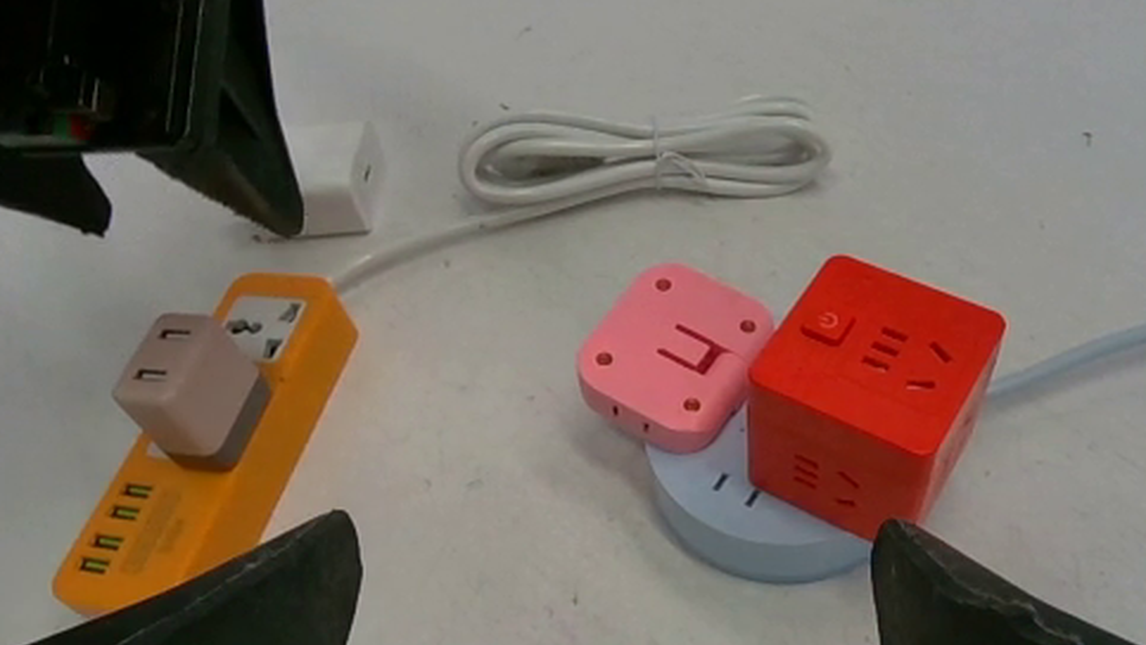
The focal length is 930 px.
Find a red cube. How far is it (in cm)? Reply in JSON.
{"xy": [869, 382], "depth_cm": 26.7}
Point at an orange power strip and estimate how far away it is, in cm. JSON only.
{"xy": [167, 520], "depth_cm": 33.6}
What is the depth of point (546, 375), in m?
0.395
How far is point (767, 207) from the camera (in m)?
0.439
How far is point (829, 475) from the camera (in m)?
0.287
